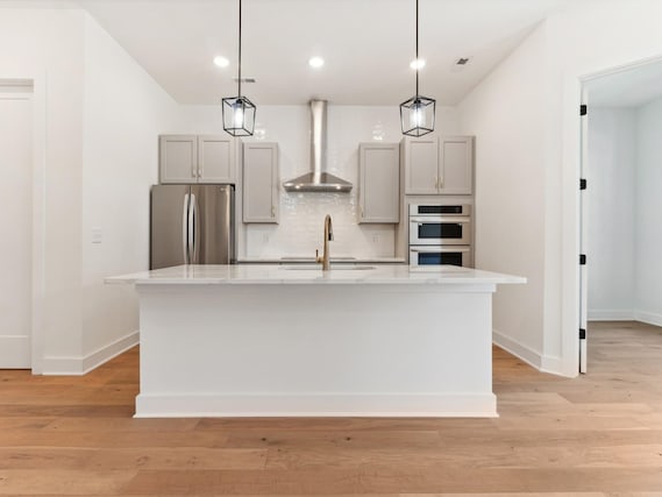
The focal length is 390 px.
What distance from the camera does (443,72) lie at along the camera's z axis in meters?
4.32

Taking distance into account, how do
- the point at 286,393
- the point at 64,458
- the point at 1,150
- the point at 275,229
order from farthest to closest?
the point at 275,229, the point at 1,150, the point at 286,393, the point at 64,458

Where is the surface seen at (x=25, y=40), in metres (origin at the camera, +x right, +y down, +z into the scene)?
(-2.43, -1.66, 3.03)

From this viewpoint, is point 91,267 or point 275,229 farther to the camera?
point 275,229

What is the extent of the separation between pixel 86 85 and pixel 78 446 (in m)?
2.67

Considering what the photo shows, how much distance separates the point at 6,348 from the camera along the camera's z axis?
315 cm

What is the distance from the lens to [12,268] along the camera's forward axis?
314 cm

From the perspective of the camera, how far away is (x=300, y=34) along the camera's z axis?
3.50 meters

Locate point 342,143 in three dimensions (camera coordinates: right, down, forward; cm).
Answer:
(15, -142, 535)

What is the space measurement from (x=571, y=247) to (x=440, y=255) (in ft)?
5.19

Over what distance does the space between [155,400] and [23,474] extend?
686 millimetres

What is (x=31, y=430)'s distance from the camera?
213cm

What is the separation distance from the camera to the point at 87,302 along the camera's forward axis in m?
3.14

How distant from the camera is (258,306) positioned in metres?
2.35

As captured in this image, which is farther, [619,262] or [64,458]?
[619,262]

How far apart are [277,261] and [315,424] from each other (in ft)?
8.94

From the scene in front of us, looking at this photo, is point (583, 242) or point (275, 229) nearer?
point (583, 242)

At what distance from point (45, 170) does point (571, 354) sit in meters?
4.41

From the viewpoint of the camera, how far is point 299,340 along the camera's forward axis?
7.80ft

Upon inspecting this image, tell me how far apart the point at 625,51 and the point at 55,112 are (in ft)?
14.3

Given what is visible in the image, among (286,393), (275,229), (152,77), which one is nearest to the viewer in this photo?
(286,393)

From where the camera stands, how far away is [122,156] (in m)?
3.74

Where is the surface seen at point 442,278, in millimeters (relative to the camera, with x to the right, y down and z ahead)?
(588, 160, 2106)
